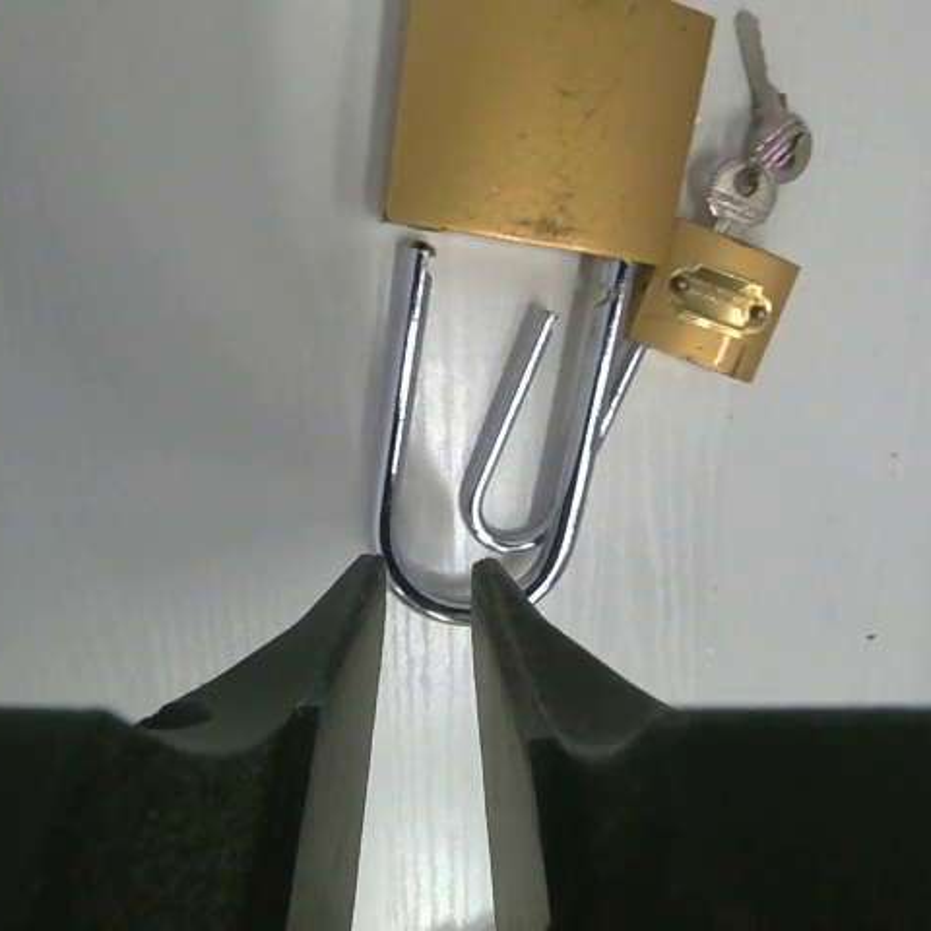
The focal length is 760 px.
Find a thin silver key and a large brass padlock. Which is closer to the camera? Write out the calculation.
Thin silver key: at (741, 194), depth: about 15.6 cm
Large brass padlock: at (547, 111), depth: about 13.2 cm
Comparison: 13.2 < 15.6
Closer: large brass padlock
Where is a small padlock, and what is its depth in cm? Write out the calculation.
Location: (712, 301)
Endpoints: (686, 359), (733, 240)
Apparent size = sqrt((733 - 686)^2 + (359 - 240)^2) = 128 px
Physical size: about 2.5 cm
Depth = focal length * physical size / apparent size = 760 * 2.5 / 128 = 14.8 cm
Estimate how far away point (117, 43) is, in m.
0.129
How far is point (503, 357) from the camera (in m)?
0.159
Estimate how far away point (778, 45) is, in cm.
15.1
